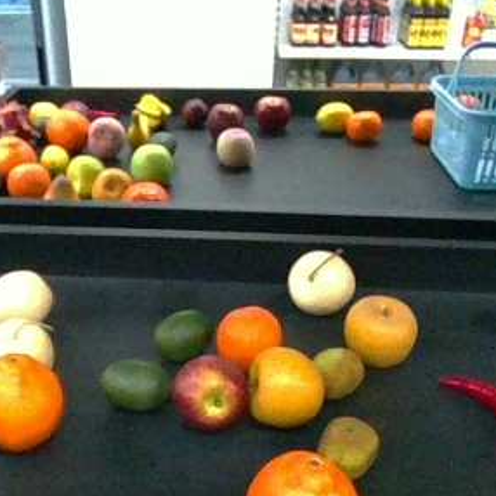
Before I do anything, I need to know how wide the red apple near (210, 396) is.
(a) 30.2 cm
(b) 15.5 cm
(c) 59.1 cm
(d) 7.9 cm
d

Which is farther out, the small blue basket near (491, 148) or the red apple near (210, 396)?
(a) the small blue basket
(b) the red apple
a

Length of the straight line joining the small blue basket near (491, 148) and the red apple near (210, 396)?
(a) 99.3 cm
(b) 70.6 cm
(c) 50.2 cm
a

